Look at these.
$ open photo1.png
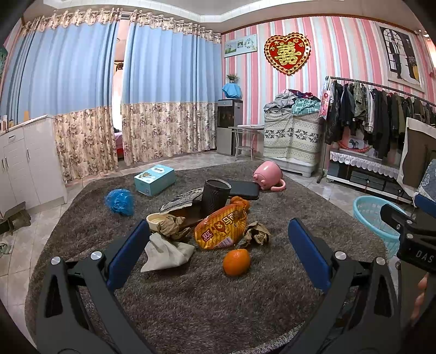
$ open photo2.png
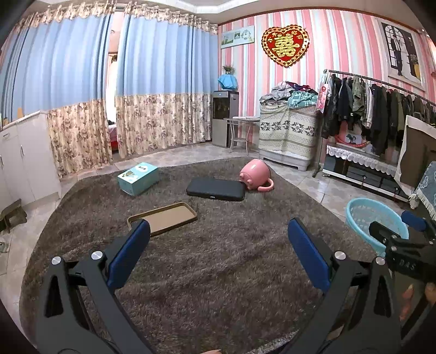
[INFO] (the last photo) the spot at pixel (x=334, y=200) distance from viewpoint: 1.311 metres
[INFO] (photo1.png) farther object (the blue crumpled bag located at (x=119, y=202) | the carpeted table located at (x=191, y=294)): The blue crumpled bag
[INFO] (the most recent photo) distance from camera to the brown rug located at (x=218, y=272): 0.222 metres
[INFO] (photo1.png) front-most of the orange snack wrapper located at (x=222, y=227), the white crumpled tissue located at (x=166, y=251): The white crumpled tissue
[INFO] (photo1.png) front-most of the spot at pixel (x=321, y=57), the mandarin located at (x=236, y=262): The mandarin located at (x=236, y=262)
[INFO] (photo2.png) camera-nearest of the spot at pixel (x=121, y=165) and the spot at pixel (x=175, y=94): The spot at pixel (x=121, y=165)
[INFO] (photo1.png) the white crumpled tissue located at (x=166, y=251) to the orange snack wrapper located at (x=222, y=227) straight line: 0.105 metres
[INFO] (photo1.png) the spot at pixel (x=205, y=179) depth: 0.543 metres
